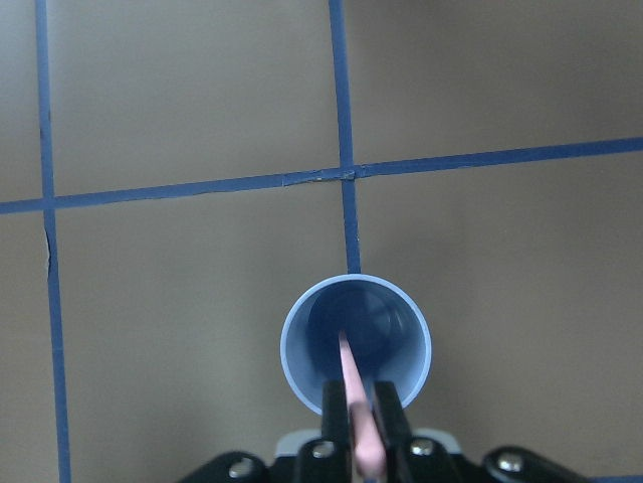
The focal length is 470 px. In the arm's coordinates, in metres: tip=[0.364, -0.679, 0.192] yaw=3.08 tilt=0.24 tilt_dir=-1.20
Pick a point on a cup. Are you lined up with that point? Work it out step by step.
Cup: pixel (383, 322)
Where the gripper would land: (357, 410)
Error right in the image ≈ 0.012 m
Error up in the image ≈ 0.018 m
Image right, in the arm's axes = (cos(yaw), sin(yaw)) = (cos(3.08), sin(3.08)) = (-0.998, 0.062)
Image up, in the arm's axes = (-sin(yaw), cos(yaw)) = (-0.062, -0.998)
Move = error right × image right + error up × image up = 0.012 × (-0.998, 0.062) + 0.018 × (-0.062, -0.998) = (-0.013, -0.017) m
Target = tip + move = (0.364, -0.679) + (-0.013, -0.017) = (0.351, -0.696) m
Distance to move = √((-0.013)² + (-0.017)²) = 0.021 m
Lined up (within 0.02 m)? 0.021 ≥ 0.02, so no
